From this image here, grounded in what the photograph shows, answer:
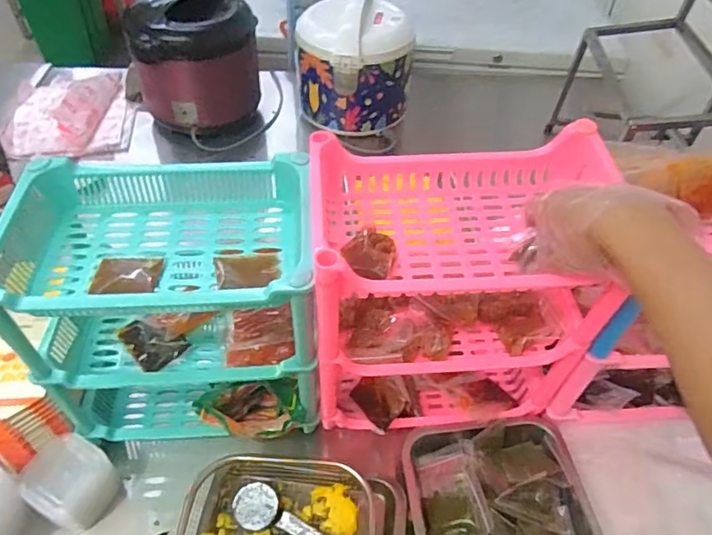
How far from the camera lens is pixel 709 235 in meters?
0.623

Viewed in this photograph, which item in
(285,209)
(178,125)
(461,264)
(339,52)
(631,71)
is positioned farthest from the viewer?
(631,71)

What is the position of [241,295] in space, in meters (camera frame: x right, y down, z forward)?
(-0.103, 0.025, 0.471)

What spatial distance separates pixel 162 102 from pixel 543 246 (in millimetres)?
924

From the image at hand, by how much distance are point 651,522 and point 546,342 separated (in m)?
0.252

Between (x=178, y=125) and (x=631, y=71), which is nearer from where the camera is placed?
(x=178, y=125)

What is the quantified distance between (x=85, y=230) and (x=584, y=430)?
684 mm

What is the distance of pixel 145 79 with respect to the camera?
3.594 ft

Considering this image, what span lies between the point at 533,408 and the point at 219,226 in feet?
1.529

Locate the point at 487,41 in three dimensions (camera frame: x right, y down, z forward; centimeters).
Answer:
(46.7, -80.4, 186.5)

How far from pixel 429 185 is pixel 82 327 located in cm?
46.4

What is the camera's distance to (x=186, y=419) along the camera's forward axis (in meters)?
0.724

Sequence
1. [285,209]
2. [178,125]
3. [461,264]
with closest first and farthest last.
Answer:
1. [461,264]
2. [285,209]
3. [178,125]

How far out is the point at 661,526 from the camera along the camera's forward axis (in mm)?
630

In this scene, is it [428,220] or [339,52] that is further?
[339,52]

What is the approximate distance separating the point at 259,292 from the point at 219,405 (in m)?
0.298

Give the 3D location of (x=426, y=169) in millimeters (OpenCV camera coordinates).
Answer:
(78, -108, 583)

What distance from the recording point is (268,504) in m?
0.613

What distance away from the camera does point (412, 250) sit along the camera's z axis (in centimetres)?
53.1

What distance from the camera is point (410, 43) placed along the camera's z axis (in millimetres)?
1081

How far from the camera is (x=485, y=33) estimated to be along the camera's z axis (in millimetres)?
1850

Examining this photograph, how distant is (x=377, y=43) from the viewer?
1.046 metres

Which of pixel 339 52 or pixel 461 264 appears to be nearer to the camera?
pixel 461 264
